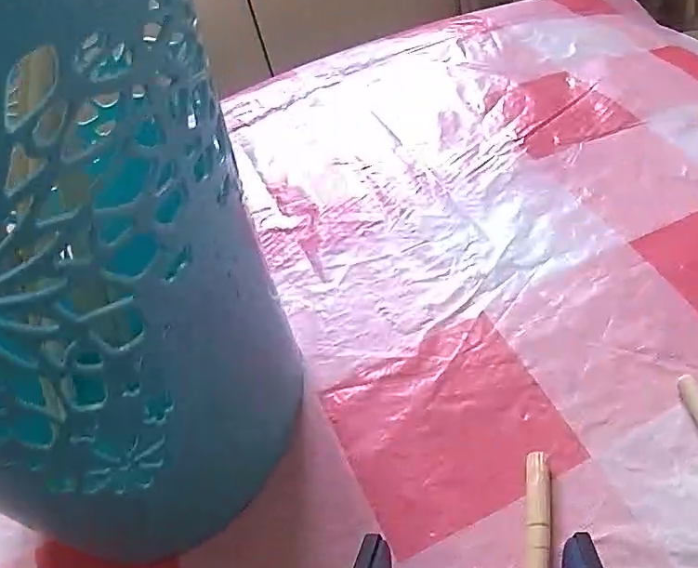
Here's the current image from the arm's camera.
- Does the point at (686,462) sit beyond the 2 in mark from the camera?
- Yes.
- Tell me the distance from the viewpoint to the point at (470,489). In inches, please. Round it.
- 5 in.
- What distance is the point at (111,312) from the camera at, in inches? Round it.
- 4 in.
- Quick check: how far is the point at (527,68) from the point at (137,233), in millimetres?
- 235 mm.
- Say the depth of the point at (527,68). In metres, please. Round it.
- 0.27 m.
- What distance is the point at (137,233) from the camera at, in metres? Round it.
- 0.09 m.
